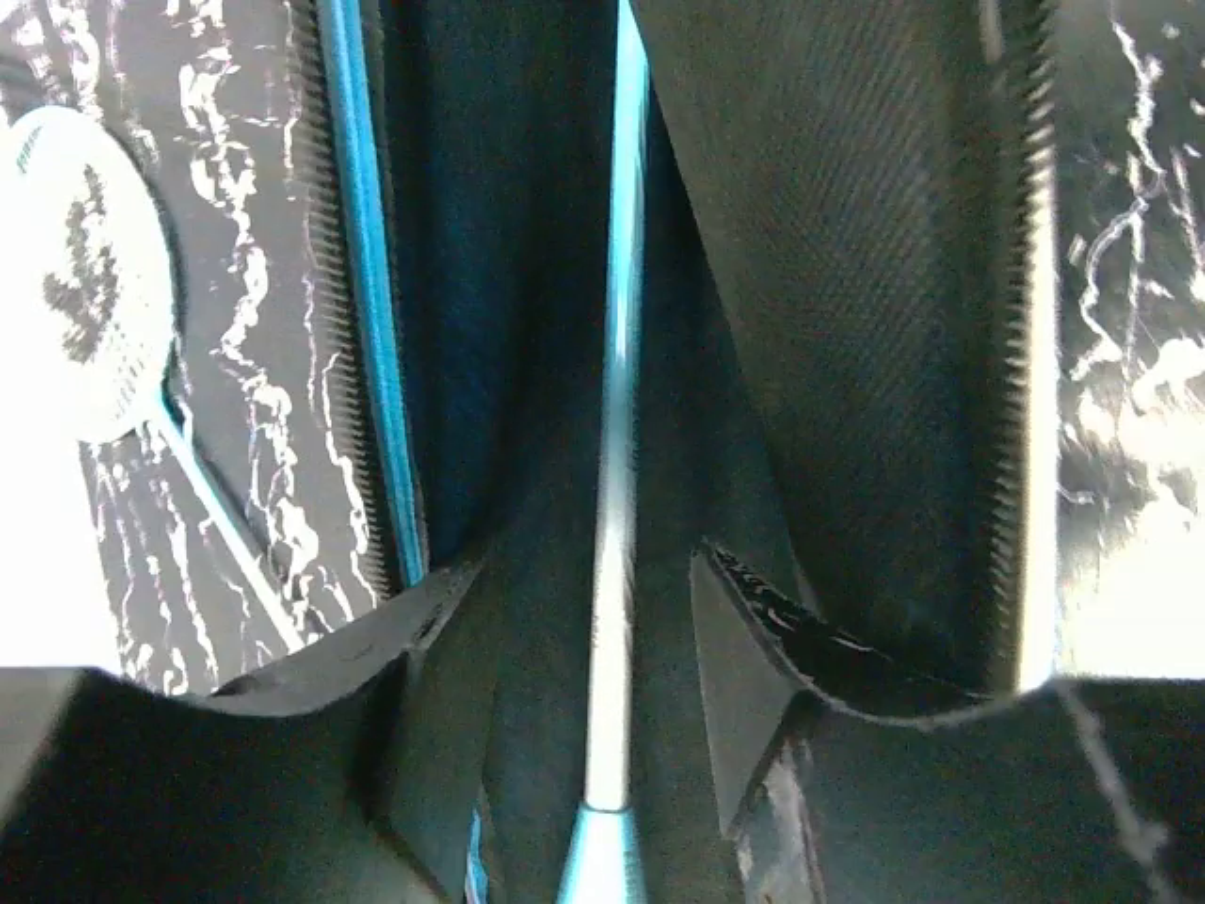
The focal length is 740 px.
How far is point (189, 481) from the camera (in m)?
0.468
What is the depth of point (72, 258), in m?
0.511
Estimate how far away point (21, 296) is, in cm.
55.1
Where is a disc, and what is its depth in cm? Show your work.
Pixel: (89, 306)
Edges: (87, 117), (87, 441)
Apparent size = 441 - 117 = 324 px
Physical size ~ 22.0 cm
Distance from the camera = focal length * physical size / apparent size = 740 * 22.0 / 324 = 50.2 cm
